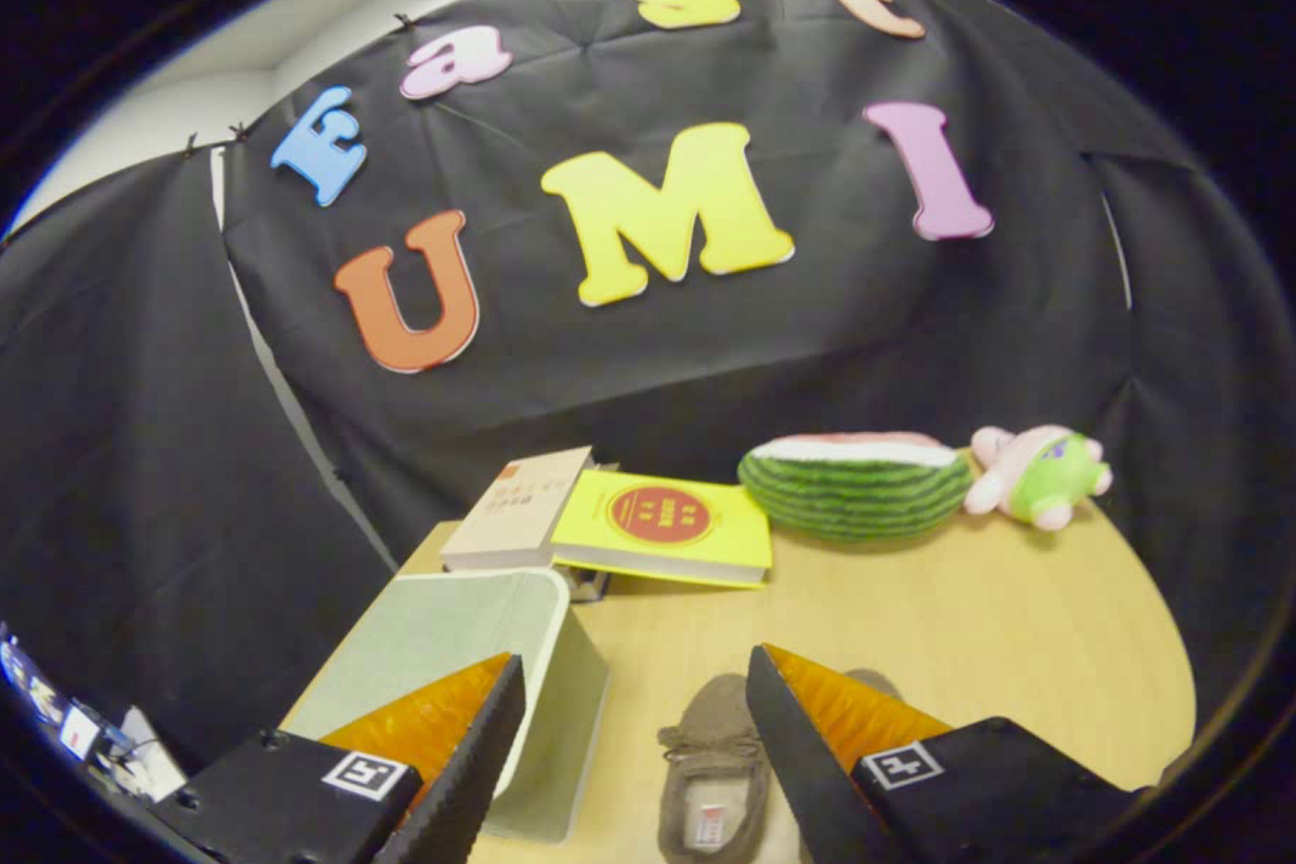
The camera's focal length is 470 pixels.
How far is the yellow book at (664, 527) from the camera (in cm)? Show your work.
True span ≈ 26.9 cm
Edges: (561, 515), (770, 541)
Apparent span = √((770 − 561)² + (541 − 515)²) = 211 px
Distance = focal length × true span / apparent span = 470 × 26.9 / 211 = 59.9 cm
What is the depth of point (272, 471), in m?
0.847
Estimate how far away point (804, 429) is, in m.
0.773
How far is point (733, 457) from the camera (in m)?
0.815
